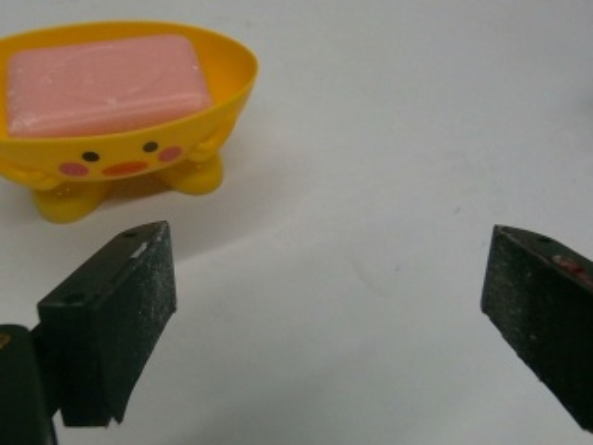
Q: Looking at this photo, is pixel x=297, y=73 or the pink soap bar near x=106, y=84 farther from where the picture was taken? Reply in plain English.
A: Pixel x=297, y=73 is more distant.
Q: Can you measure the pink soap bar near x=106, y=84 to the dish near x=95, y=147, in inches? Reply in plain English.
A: Close to 1.2 inches.
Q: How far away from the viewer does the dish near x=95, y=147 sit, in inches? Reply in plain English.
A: Close to 5.5 inches.
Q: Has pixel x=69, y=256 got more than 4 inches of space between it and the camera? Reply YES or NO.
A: YES
